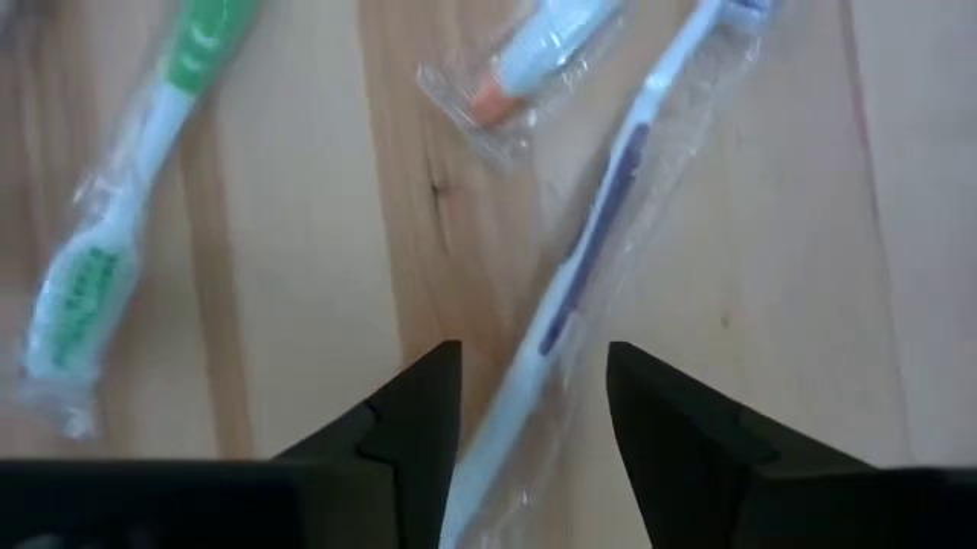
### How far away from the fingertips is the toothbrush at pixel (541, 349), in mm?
5 millimetres

